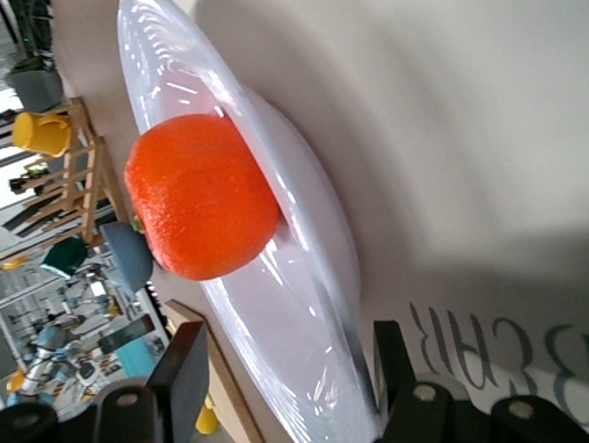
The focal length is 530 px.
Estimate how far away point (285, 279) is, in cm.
27.6
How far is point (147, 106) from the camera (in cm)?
27.2
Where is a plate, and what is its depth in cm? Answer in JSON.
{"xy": [288, 306], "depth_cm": 27.2}
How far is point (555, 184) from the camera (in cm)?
11.2
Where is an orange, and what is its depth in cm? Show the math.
Pixel: (204, 199)
Endpoints: (162, 123), (235, 269)
Size in the image = √((235 - 162)² + (269 - 123)²) = 163 px
True size ≈ 7.1 cm
Distance from the camera = focal length × true size / size in the image = 530 × 7.1 / 163 = 23.1 cm
